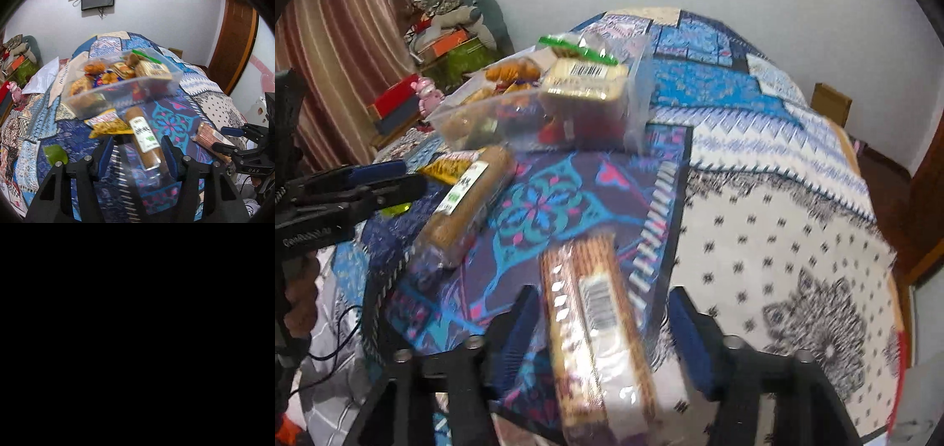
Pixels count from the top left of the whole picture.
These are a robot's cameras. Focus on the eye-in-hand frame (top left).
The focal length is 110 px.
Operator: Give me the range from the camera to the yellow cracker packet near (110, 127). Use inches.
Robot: Somewhere near 6.0 inches.
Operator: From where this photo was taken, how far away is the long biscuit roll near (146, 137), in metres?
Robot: I'd estimate 0.147 metres.
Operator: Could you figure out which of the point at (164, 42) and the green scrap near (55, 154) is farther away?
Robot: The point at (164, 42) is more distant.
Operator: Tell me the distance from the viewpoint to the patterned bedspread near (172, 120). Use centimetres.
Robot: Close to 20.6 centimetres.
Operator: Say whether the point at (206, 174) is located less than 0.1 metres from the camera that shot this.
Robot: yes
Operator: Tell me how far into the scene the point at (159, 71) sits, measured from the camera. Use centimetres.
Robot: The point at (159, 71) sits about 21.3 centimetres away.
